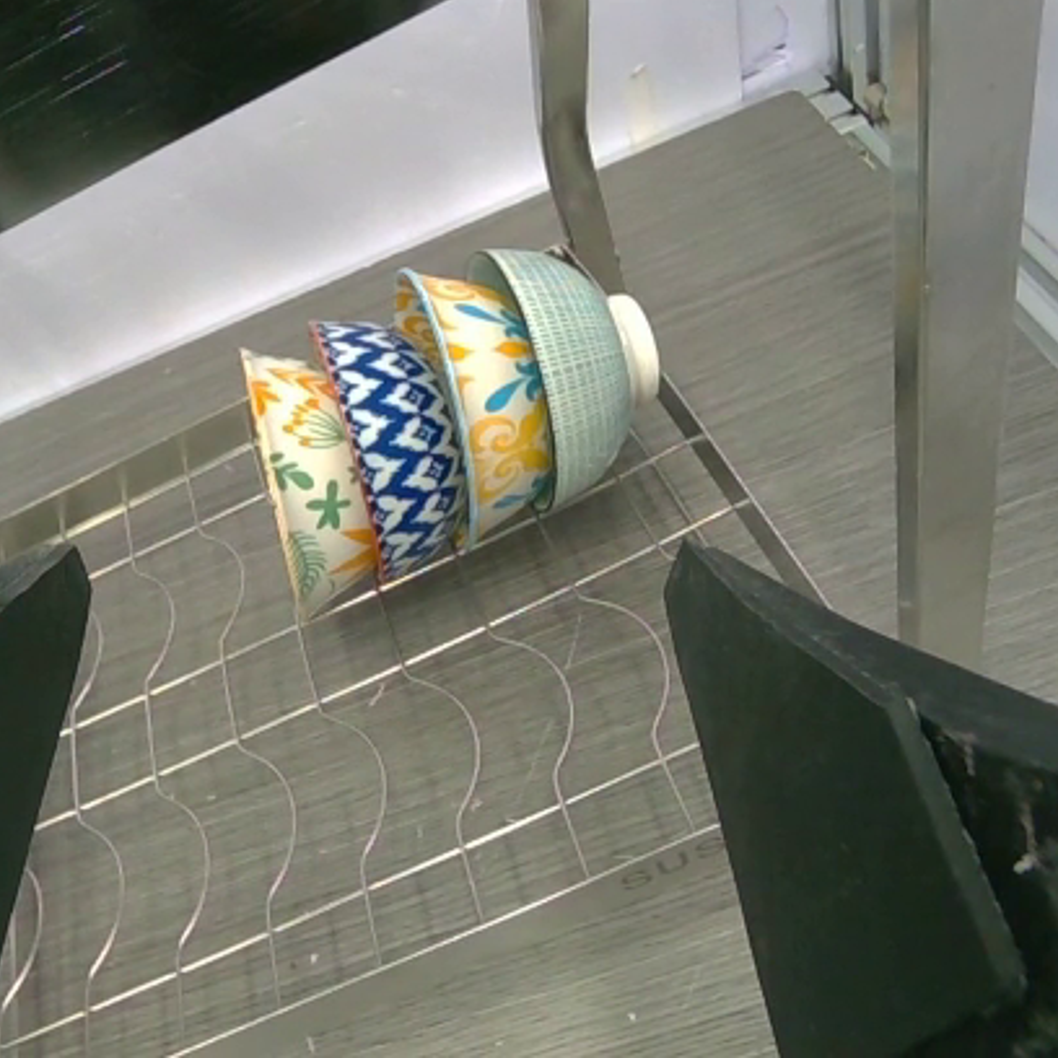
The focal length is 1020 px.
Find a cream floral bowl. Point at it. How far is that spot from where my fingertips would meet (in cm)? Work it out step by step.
Where the fingertips would meet: pixel (373, 570), depth: about 14.9 cm
Cream floral bowl: pixel (325, 525), depth: about 38.7 cm
Ahead = object depth - fingertip depth = 38.7 - 14.9 = 23.8 cm
Right of the fingertips: about -2.2 cm
Down from the fingertips: about 1.1 cm
Straight-line distance = sqrt(ahead^2 + right^2 + down^2) = sqrt(23.8^2 + (-2.2)^2 + 1.1^2) = 23.9 cm
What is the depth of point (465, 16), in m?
0.591
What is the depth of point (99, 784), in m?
0.487
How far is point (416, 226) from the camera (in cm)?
68.1
